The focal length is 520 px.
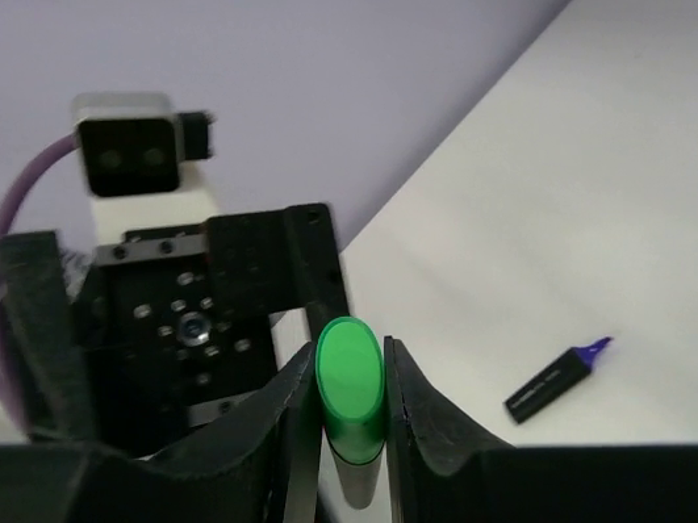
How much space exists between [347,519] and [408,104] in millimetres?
518

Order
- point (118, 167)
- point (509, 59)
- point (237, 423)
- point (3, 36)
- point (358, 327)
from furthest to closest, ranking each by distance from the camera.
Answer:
point (509, 59) → point (3, 36) → point (118, 167) → point (358, 327) → point (237, 423)

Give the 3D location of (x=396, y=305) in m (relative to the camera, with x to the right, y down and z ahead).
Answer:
(0.054, 0.050, 0.587)

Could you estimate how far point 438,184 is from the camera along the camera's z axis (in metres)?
0.667

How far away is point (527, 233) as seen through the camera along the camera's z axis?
516 millimetres

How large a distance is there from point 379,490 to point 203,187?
331 mm

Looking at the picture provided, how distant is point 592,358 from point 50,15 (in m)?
0.591

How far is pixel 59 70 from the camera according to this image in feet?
1.807

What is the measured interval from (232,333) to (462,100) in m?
0.597

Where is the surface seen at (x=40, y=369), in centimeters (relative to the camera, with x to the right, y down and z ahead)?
(-10.4, 3.7, 17.6)

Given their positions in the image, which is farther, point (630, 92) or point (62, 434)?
point (630, 92)

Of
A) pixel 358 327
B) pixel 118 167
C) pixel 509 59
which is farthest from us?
pixel 509 59

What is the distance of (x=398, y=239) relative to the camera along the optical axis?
0.656m

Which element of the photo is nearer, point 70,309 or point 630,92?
point 70,309

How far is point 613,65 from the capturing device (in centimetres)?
57.6

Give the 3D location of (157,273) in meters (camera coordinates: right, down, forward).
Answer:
(-0.088, 0.006, 0.241)

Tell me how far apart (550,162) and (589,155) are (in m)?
0.043

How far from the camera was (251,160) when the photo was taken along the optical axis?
66.6 cm

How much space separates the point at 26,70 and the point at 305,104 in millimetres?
295

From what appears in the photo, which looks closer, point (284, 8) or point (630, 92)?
point (630, 92)

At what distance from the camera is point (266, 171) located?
2.224 feet

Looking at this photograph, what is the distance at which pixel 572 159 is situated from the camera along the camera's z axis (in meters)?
0.533

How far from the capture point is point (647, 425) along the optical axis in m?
0.342
